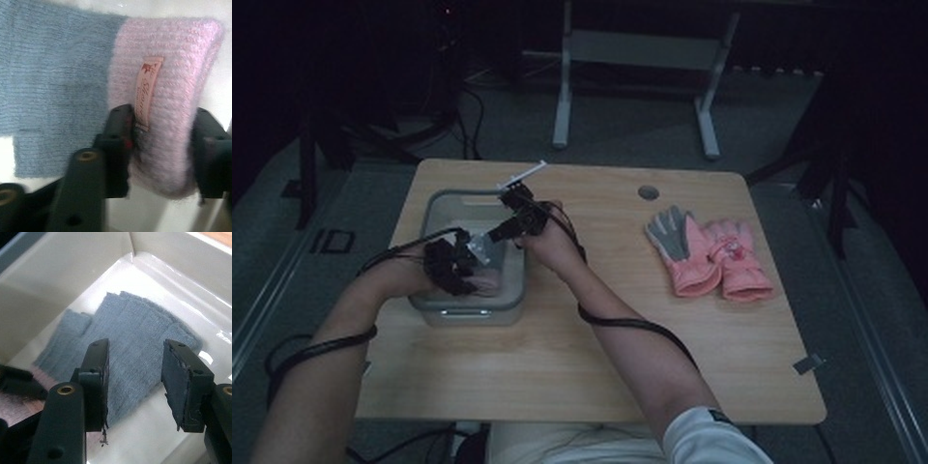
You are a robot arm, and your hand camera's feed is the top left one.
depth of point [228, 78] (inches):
4.9
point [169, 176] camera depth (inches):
3.3
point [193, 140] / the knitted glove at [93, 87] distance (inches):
2.4
